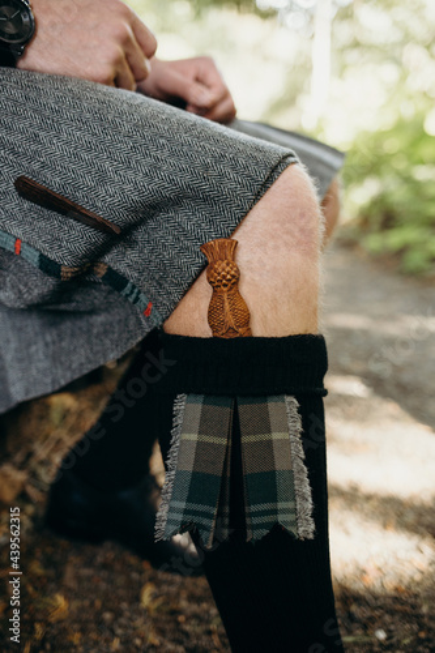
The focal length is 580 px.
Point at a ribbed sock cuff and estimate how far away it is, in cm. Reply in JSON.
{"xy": [243, 366], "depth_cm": 38.5}
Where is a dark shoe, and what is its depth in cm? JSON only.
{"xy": [118, 521], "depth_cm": 73.8}
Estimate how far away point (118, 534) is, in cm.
73.6
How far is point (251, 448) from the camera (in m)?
0.390
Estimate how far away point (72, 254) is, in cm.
42.5
